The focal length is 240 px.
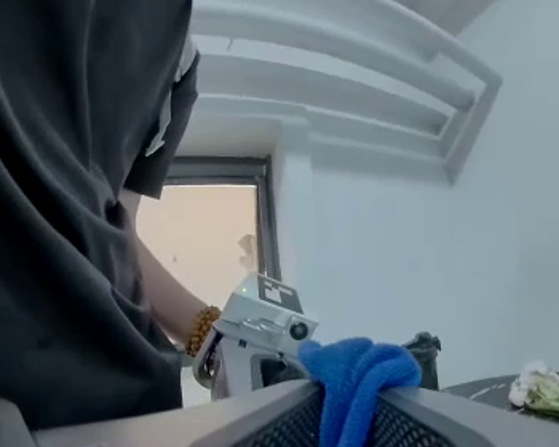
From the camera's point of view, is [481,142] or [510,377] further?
[481,142]

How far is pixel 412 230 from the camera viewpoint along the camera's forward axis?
1.05m

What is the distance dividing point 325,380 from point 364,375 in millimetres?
17

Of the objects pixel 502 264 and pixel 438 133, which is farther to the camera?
pixel 438 133

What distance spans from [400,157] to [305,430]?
4.355 feet

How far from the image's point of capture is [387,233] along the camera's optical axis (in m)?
1.02

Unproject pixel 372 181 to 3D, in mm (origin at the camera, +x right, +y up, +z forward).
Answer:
(428, 210, 1079)

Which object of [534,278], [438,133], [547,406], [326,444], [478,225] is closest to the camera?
[326,444]

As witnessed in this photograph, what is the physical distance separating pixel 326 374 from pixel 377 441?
3.5cm

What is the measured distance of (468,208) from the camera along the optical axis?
1.09 m

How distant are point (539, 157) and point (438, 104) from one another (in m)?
0.70

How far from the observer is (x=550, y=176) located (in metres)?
0.63

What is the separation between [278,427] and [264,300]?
0.16m

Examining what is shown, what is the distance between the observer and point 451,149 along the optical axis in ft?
4.13

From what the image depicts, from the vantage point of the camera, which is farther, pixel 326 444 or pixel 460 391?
pixel 460 391

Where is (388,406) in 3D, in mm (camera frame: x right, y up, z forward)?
(36, -66, 64)

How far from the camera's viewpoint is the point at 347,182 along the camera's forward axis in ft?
3.42

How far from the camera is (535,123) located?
27.98 inches

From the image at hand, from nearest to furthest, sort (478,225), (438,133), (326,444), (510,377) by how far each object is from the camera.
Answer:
(326,444) → (510,377) → (478,225) → (438,133)

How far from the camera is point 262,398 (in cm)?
7.6

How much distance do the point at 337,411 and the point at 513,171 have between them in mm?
1369

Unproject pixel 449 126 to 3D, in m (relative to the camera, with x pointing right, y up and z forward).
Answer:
(1.047, 0.679, 1.285)

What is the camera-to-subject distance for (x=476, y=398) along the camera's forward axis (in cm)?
36.1
